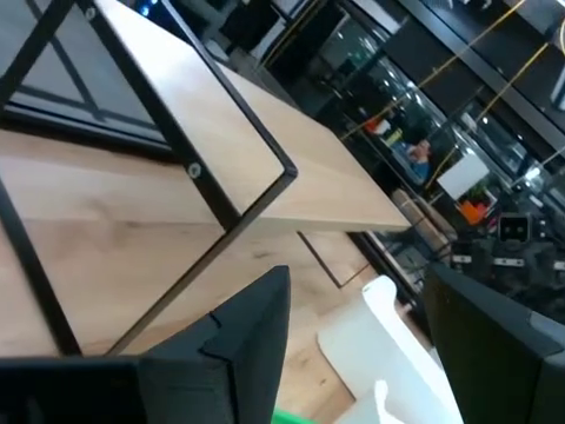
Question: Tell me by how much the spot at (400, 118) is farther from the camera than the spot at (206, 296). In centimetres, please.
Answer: 401.7cm

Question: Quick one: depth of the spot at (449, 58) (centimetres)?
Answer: 424.1cm

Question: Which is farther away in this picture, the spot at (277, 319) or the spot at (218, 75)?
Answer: the spot at (218, 75)

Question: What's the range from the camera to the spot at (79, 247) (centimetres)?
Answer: 29.8cm

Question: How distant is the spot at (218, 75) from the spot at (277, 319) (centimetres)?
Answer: 14.7cm

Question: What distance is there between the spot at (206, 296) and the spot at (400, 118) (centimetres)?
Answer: 443.6cm

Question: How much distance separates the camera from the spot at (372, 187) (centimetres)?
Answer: 51.4cm

